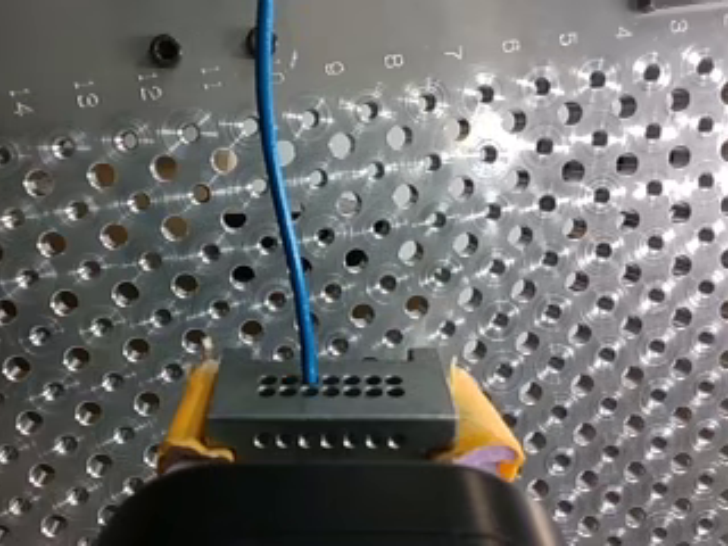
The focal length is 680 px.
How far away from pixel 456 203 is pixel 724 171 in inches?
3.94

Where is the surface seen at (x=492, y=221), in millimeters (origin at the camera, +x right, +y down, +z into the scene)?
(45, -18, 247)

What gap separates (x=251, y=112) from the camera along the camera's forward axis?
225mm

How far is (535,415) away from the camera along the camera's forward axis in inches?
10.39

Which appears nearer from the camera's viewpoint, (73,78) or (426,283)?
(73,78)

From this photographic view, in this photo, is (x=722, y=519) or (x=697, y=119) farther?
(x=722, y=519)

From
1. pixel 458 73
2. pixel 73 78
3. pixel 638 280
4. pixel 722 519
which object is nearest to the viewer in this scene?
pixel 73 78

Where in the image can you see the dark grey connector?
(331, 399)

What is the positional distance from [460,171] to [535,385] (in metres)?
0.087

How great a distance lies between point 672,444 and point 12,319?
0.822 feet

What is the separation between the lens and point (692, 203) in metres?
0.259

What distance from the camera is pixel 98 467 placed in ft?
0.787

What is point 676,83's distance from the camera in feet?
0.820

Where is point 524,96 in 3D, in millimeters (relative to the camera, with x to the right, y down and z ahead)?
(55, -60, 241)

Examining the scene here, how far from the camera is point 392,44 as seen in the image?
0.230 meters

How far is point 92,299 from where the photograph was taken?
22.7 centimetres

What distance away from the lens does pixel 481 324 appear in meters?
0.254

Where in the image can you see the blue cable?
[280, 214]

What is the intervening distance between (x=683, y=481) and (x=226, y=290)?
0.196m
